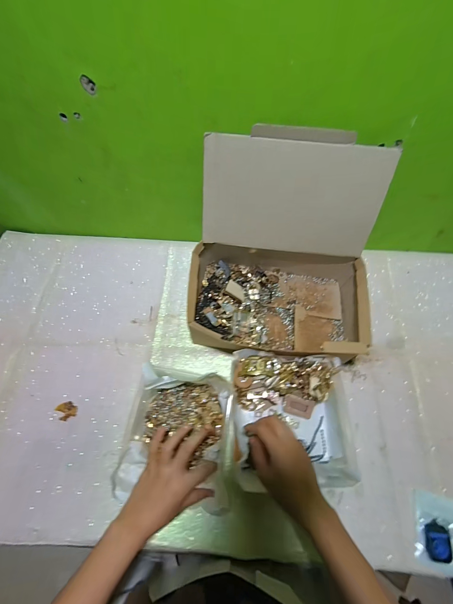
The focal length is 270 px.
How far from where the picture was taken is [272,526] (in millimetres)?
444

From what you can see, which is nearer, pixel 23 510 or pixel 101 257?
pixel 23 510

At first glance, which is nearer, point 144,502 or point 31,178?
point 144,502

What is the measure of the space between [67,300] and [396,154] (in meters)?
0.692

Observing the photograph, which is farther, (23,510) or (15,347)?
(15,347)

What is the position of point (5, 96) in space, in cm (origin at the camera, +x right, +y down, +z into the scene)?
(-33.3, -31.1, 41.0)

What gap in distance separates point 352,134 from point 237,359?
0.400 m

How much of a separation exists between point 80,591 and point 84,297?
1.609 feet

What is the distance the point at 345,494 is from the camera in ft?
1.501

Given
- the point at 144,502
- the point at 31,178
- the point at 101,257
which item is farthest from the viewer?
the point at 101,257

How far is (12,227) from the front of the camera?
2.172ft

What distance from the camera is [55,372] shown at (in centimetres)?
54.7

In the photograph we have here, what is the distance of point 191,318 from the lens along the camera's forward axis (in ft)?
1.596

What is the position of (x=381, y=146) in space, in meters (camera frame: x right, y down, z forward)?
(0.250, -0.252, 0.439)

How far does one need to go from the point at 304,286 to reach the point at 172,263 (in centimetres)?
31.7

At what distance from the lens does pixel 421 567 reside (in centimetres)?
41.4

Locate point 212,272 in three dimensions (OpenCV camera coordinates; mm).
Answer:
(-32, -68, 638)

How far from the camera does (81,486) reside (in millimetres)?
464

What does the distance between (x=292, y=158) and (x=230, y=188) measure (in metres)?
0.119

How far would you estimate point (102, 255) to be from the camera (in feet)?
2.186

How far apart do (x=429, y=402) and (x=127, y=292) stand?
26.13 inches

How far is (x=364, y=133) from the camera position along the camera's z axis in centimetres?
43.3

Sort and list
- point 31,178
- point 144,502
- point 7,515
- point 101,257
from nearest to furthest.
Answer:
1. point 144,502
2. point 7,515
3. point 31,178
4. point 101,257
